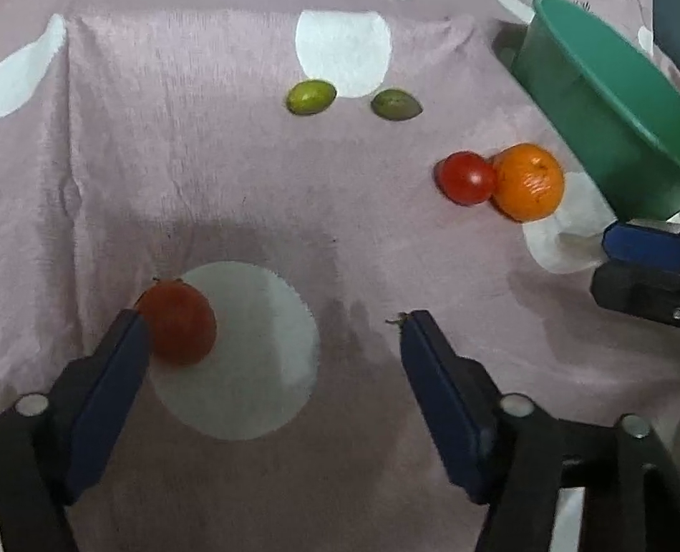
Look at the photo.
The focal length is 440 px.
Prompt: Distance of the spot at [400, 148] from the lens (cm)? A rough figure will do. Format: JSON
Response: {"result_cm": 24}

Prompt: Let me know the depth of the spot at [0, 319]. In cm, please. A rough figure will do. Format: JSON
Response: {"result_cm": 11}

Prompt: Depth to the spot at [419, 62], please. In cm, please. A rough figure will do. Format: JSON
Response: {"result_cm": 27}

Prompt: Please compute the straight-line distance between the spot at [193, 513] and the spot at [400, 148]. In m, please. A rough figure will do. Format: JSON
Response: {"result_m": 0.21}

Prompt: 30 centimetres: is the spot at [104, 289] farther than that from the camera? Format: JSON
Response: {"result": false}

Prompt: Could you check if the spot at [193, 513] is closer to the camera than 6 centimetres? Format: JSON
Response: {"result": false}

